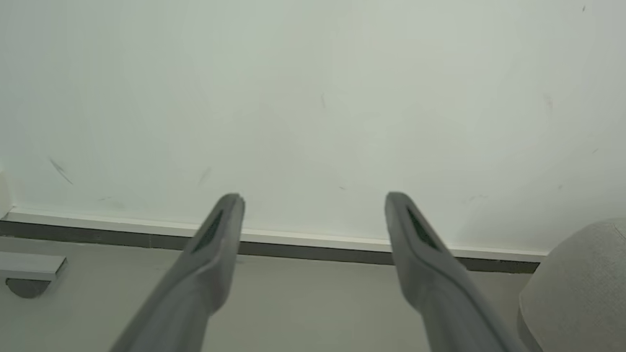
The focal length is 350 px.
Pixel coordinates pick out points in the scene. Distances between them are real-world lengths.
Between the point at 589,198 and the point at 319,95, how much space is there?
0.674m

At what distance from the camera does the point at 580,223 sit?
0.838 metres

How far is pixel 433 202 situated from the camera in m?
0.764

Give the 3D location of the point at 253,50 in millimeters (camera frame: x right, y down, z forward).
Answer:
(-96, -204, 568)

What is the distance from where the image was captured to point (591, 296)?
50.3 cm

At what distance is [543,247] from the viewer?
0.873 meters

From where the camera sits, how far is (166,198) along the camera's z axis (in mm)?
696

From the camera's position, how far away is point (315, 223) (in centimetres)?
76.5

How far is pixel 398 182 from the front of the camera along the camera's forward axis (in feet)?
2.380

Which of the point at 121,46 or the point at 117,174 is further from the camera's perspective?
the point at 117,174

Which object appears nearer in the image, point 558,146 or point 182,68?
point 182,68

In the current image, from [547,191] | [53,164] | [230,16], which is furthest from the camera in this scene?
[547,191]

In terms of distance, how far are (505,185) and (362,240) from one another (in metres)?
0.330

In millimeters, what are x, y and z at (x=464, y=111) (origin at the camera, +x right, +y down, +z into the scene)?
(284, -121, 659)

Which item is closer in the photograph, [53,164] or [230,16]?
[230,16]

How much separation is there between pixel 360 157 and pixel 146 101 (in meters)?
0.401

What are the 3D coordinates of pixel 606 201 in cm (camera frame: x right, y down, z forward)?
(68.6, 6.0, 80.9)

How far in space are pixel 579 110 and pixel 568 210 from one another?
261 millimetres

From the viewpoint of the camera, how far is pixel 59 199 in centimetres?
67.2

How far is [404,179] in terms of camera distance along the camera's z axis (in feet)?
2.384

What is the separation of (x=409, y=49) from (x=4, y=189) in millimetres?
783

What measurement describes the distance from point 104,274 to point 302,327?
15.73 inches

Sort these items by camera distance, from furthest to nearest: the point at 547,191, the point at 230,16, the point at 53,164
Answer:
the point at 547,191, the point at 53,164, the point at 230,16
